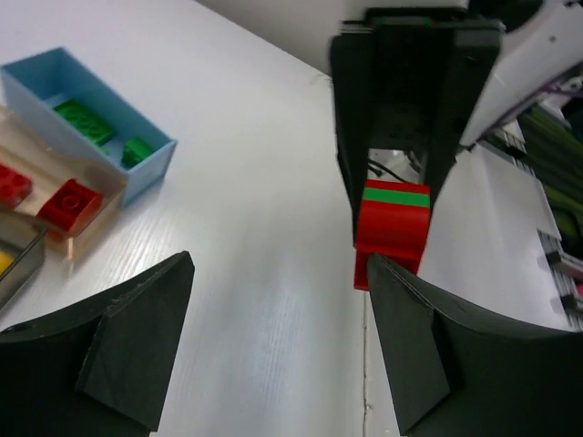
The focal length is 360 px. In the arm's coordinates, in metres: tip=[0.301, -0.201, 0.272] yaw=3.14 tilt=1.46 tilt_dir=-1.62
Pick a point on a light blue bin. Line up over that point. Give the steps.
Light blue bin: pixel (41, 81)
Where the gripper would land: (174, 373)
Offset right in the picture ≈ -0.205 m
Offset up in the picture ≈ 0.288 m
Picture right, in the arm's axes = (cos(yaw), sin(yaw)) = (cos(3.14), sin(3.14)) = (-1.000, 0.002)
Picture up, in the arm's axes = (-sin(yaw), cos(yaw)) = (-0.002, -1.000)
Move = offset right × picture right + offset up × picture up = -0.205 × (-1.000, 0.002) + 0.288 × (-0.002, -1.000) = (0.204, -0.288) m
Goal = tip + move = (0.301, -0.201) + (0.204, -0.288) = (0.505, -0.489) m
Distance to move = √(0.204² + (-0.288)²) = 0.353 m
Lined up before the move (within 0.02 m)? 0.353 ≥ 0.02, so no
